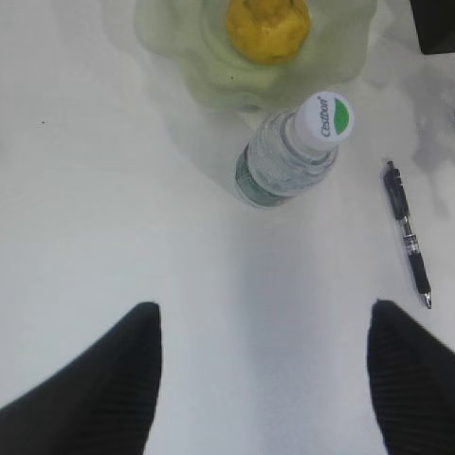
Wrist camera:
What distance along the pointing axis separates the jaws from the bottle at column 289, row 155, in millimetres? 189
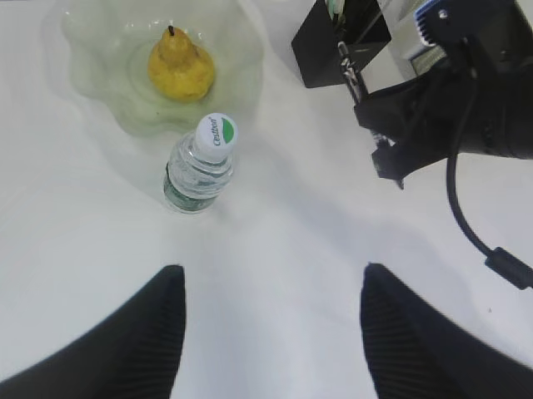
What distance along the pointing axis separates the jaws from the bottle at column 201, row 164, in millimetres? 219
